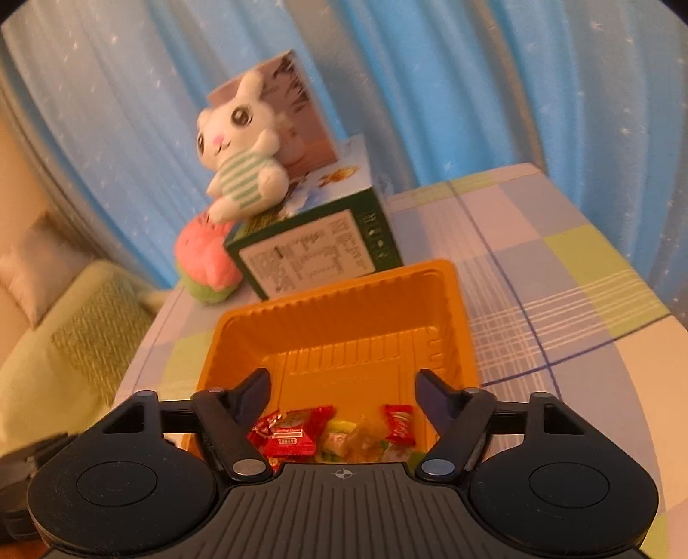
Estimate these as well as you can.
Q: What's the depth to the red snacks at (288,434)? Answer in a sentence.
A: The camera is separated from the red snacks at (288,434) by 26.4 cm.
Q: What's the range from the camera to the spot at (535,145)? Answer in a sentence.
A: The z-distance from the camera to the spot at (535,145) is 44.6 cm.
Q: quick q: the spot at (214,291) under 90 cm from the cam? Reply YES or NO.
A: YES
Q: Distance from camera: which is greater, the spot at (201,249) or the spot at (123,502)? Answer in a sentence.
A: Comparing the spot at (123,502) and the spot at (201,249), the more distant object is the spot at (201,249).
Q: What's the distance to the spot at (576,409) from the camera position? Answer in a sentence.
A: The z-distance from the camera to the spot at (576,409) is 20.6 cm.
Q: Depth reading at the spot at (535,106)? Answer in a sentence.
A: From the lens, the spot at (535,106) is about 43.5 cm away.
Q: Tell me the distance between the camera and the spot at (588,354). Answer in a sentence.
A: From where the picture was taken, the spot at (588,354) is about 23.0 cm away.
